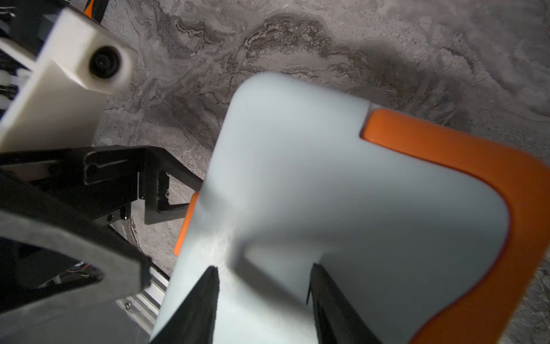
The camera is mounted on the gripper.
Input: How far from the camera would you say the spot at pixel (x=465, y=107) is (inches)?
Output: About 7.7 inches
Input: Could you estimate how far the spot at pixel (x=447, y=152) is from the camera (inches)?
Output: About 3.0 inches
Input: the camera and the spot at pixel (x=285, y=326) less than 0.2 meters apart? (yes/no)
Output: Yes
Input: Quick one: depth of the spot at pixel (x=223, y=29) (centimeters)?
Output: About 25.8 centimeters
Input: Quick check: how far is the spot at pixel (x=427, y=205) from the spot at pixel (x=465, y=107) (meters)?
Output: About 0.195 meters
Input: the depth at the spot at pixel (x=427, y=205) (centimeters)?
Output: About 7.9 centimeters
